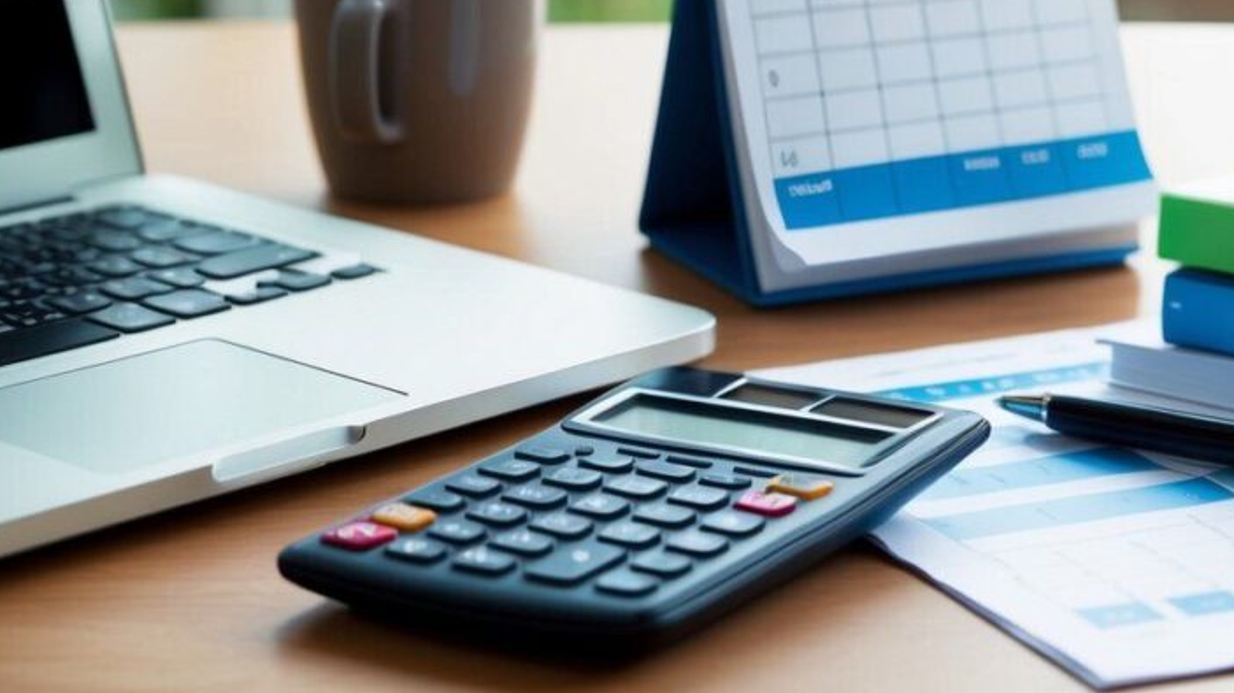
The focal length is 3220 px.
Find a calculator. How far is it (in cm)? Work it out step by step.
Position in the image: (636, 507)
Edges: (292, 578), (987, 427)
Size in pixels = sqrt((987 - 292)^2 + (578 - 427)^2) = 711 px
Actual size: about 14.3 cm
Distance = focal length * actual size / size in pixels = 3220 * 14.3 / 711 = 64.8 cm
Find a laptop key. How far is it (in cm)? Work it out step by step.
Position in the image: (250, 258)
Edges: (200, 264), (315, 253)
Size in pixels = sqrt((315 - 200)^2 + (264 - 253)^2) = 116 px
Actual size: about 2.8 cm
Distance = focal length * actual size / size in pixels = 3220 * 2.8 / 116 = 77.7 cm
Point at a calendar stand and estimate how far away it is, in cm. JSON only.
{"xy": [885, 55], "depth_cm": 85.1}
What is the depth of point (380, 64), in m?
0.881
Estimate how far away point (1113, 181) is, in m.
0.857
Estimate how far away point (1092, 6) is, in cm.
88.2
